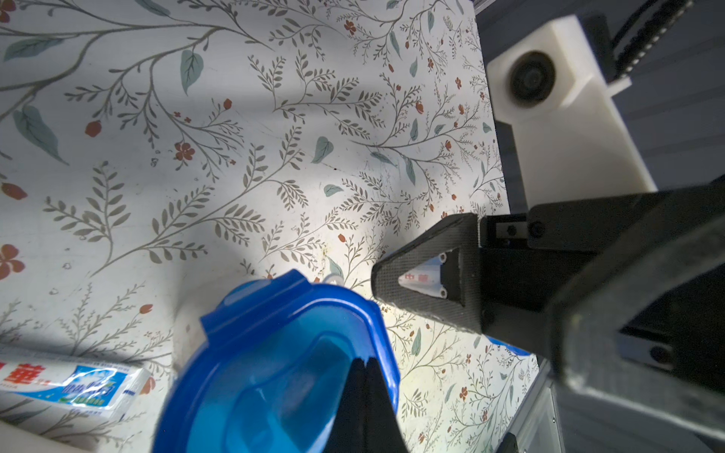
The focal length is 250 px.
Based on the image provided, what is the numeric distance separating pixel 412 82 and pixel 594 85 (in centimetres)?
29.1

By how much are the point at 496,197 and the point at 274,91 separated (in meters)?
0.41

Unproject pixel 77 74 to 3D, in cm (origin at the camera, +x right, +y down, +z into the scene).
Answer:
(-17.6, -8.9, 15.7)

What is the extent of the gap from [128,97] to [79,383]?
0.17 meters

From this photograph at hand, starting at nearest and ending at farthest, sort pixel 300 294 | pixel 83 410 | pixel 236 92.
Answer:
pixel 300 294, pixel 83 410, pixel 236 92

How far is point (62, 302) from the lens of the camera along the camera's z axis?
14.9 cm

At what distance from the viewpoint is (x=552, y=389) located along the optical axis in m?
0.59

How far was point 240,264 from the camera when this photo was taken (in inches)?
8.18

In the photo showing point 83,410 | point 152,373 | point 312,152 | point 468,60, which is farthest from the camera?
point 468,60

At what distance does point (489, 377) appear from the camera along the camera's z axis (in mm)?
429

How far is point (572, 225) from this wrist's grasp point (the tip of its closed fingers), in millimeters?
98

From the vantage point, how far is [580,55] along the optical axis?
89 mm

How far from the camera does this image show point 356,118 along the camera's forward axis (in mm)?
286

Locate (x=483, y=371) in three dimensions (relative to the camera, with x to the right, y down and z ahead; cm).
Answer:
(20.2, 22.3, 41.8)

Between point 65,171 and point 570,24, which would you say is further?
point 65,171

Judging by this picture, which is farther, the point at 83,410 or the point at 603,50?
the point at 83,410

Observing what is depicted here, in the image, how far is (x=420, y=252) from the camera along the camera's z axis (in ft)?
0.41

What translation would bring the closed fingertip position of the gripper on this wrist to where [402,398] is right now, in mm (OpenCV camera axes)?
(50, 144, 212)

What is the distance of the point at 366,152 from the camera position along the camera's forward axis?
11.47 inches

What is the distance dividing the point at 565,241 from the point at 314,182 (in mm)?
202

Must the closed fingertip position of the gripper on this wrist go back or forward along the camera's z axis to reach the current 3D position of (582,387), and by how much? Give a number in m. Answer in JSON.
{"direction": "back", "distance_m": 0.038}

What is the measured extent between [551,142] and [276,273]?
0.682ft

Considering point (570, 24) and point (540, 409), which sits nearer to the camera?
point (570, 24)

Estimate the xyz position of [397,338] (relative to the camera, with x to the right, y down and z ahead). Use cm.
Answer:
(4.4, 12.6, 30.6)

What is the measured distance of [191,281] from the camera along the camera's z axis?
187 mm

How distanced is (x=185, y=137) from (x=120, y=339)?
0.443 feet

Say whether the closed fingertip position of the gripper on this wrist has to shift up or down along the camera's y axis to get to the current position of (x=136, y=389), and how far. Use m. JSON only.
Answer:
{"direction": "down", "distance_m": 0.047}
